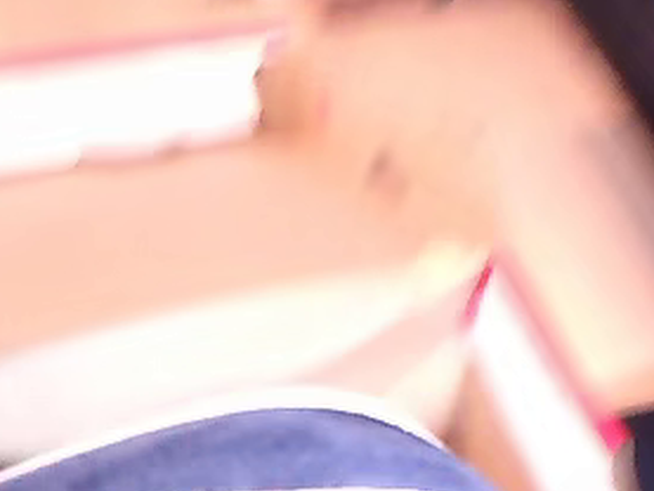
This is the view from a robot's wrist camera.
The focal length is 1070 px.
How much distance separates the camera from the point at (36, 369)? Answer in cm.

32.9

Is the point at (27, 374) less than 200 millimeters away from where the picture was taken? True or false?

false

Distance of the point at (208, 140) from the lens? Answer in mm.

527

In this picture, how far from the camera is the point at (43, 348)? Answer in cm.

32.5

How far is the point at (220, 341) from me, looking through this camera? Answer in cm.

34.4

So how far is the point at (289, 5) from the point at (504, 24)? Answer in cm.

12.7

